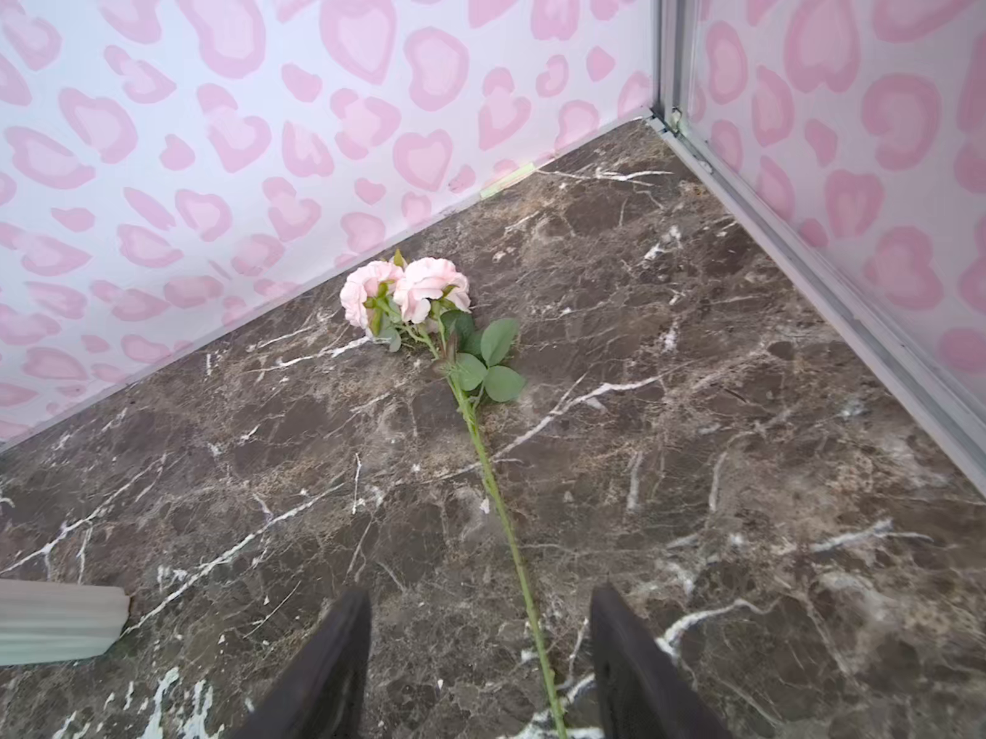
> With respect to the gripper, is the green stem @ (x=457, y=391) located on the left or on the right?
Looks like left.
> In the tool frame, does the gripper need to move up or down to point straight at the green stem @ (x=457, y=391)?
It's down in the gripper's frame.
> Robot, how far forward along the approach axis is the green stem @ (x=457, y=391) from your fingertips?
That'd be 0.258 meters.
